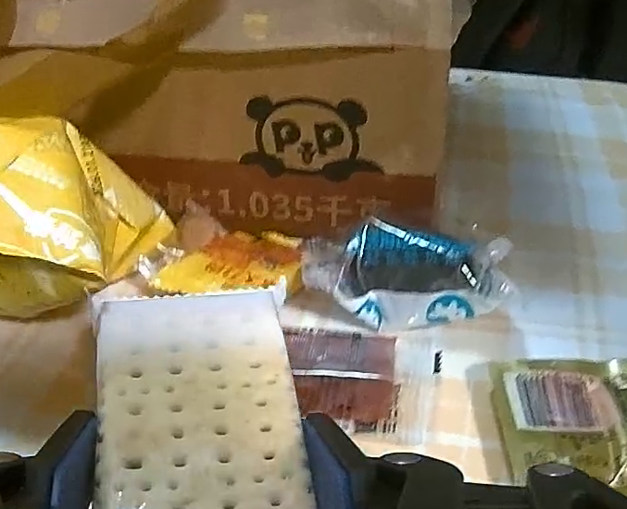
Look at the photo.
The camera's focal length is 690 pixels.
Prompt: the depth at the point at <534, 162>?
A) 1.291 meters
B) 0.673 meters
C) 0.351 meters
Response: C

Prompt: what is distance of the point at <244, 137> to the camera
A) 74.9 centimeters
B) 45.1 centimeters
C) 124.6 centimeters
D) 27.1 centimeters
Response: D

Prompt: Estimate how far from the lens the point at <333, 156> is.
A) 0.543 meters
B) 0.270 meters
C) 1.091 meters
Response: B

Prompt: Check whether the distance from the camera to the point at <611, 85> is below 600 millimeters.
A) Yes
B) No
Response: A

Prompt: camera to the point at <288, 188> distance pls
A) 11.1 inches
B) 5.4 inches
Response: A

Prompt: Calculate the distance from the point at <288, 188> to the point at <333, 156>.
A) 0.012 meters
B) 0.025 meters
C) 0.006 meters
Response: B

